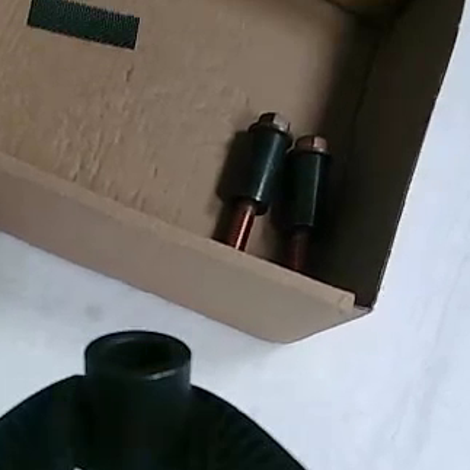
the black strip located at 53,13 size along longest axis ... 4.9 cm
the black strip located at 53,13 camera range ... 30.2 cm
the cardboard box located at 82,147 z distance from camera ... 28.8 cm
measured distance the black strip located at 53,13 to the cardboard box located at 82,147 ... 6.8 cm
